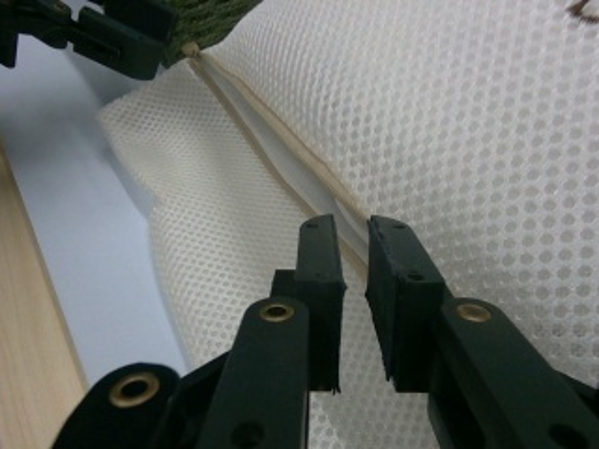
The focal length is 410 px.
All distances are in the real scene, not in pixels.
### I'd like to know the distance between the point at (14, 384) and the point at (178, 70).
7.5 inches

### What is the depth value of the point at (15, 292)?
8.6 inches

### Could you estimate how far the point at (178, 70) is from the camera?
10.1 inches

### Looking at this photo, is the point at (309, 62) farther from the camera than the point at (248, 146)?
no

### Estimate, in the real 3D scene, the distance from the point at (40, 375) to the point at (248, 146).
6.0 inches

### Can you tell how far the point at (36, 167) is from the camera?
10.4 inches

